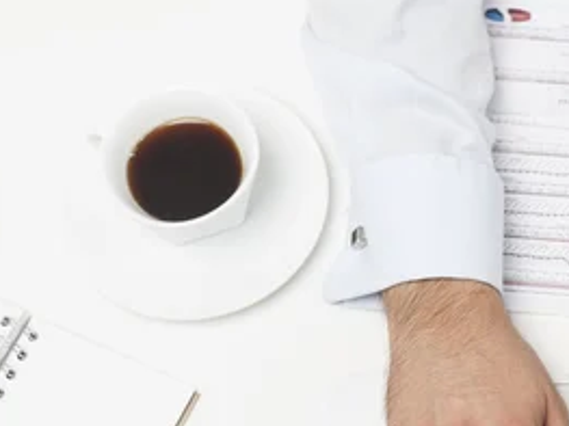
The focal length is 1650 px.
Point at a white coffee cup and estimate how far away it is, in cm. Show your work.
Pixel: (161, 117)
Edge pixels: (96, 137), (254, 180)
Size in pixels = √((254 − 96)² + (180 − 137)²) = 164 px
Real size ≈ 8.7 cm
Distance from the camera = focal length × real size / size in pixels = 1650 × 8.7 / 164 = 87.5 cm
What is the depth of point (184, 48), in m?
0.95
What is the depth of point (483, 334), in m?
0.89
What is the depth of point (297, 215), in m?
0.91
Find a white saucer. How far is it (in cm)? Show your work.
Pixel: (221, 254)
Edge pixels: (96, 284), (327, 178)
Size in pixels = √((327 − 96)² + (284 − 178)²) = 254 px
Real size ≈ 13.9 cm
Distance from the camera = focal length × real size / size in pixels = 1650 × 13.9 / 254 = 90.3 cm
